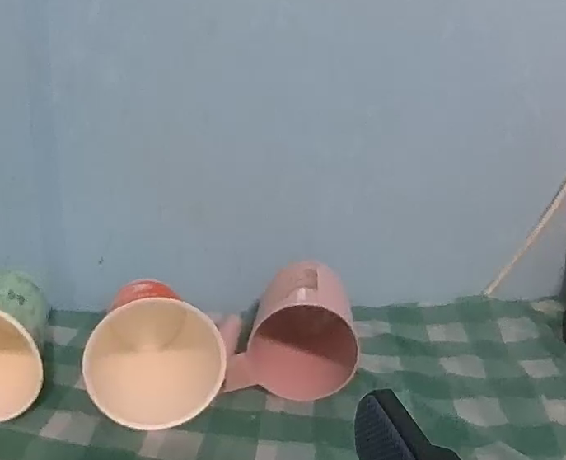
Q1. depth of pixel (x=551, y=250)
Measure in metres. No need to be exact.
A1. In this image, the depth of pixel (x=551, y=250) is roughly 0.47 meters.

Q2. Which is further off, pixel (x=496, y=118) or pixel (x=343, y=406)?
A2. Of the pair pixel (x=496, y=118) and pixel (x=343, y=406), the one farther out is pixel (x=496, y=118).

Q3. What's the as-the-crow-flies distance from pixel (x=353, y=222) to pixel (x=496, y=118), in metres? No need to be exact.
A3. A straight line from pixel (x=353, y=222) to pixel (x=496, y=118) would be 0.17 meters long.

Q4. Determine whether pixel (x=132, y=185) is located at a distance greater than 0.3 meters from the camera. Reply YES or NO.
A4. YES

Q5. Estimate the camera's range to pixel (x=353, y=222). Measure in metres. No need to be exact.
A5. The z-distance from the camera to pixel (x=353, y=222) is 0.45 meters.

Q6. Tell me how far into the scene pixel (x=409, y=339) sits, measured from the camera. Measure in metres. No need to be exact.
A6. By my estimate, pixel (x=409, y=339) is 0.41 meters from the camera.

Q7. From this vantage point, how far off is pixel (x=39, y=203), in metres? No need to be exact.
A7. Relative to the camera, pixel (x=39, y=203) sits at a depth of 0.43 meters.

